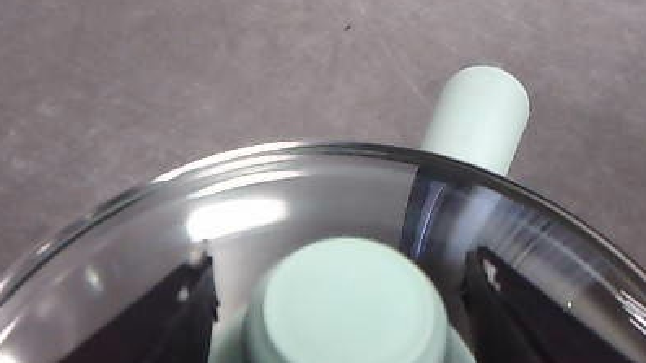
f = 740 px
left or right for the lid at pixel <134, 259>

left

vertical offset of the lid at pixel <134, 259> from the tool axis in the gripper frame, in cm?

2.3 cm down

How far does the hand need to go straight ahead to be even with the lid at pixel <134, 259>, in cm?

3.2 cm

